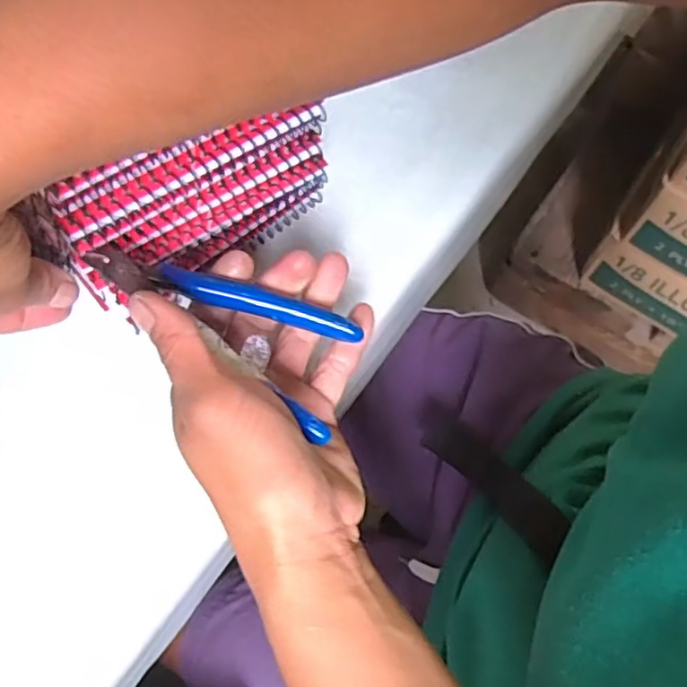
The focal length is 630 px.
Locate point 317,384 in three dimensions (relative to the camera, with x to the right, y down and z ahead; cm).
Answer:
(-1.2, 1.8, 27.8)

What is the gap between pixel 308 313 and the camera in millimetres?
273

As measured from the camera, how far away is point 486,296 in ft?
4.40

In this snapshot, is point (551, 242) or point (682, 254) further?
point (551, 242)

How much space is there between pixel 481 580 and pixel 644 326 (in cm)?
92.4

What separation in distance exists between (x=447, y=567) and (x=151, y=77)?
0.32 meters

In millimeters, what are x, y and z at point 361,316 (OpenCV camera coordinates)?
(8, -12, 291)

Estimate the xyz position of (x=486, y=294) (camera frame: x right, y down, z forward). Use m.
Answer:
(0.300, -0.101, 1.337)

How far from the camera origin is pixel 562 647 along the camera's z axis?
0.728ft

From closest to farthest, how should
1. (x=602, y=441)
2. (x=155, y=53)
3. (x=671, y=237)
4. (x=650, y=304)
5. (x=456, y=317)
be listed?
(x=155, y=53) → (x=602, y=441) → (x=456, y=317) → (x=671, y=237) → (x=650, y=304)

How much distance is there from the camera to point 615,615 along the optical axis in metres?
0.21

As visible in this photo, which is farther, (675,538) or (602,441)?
(602,441)

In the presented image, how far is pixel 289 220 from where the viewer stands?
0.36 m

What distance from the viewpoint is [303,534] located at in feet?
0.70

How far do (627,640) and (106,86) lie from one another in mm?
222

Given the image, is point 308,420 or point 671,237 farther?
point 671,237

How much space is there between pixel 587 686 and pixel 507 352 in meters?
0.31

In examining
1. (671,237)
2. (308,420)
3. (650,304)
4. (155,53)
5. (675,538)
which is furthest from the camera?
(650,304)

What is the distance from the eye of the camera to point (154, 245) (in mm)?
291

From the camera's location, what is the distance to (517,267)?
1.19 meters

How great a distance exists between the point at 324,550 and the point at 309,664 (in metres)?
0.04

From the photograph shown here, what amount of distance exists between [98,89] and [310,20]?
5.5 centimetres

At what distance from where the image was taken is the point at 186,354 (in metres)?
0.22
